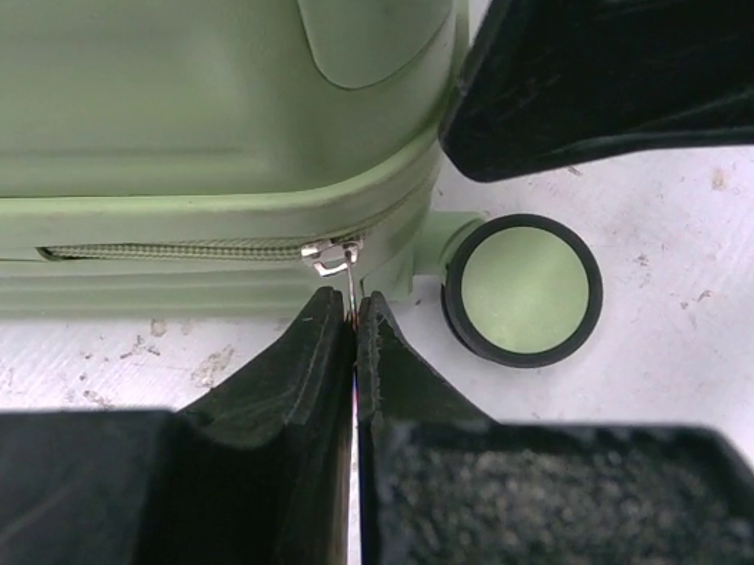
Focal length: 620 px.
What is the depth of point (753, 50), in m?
0.074
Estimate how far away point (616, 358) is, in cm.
25.8
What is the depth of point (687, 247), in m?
0.275
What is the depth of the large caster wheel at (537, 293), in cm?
22.7
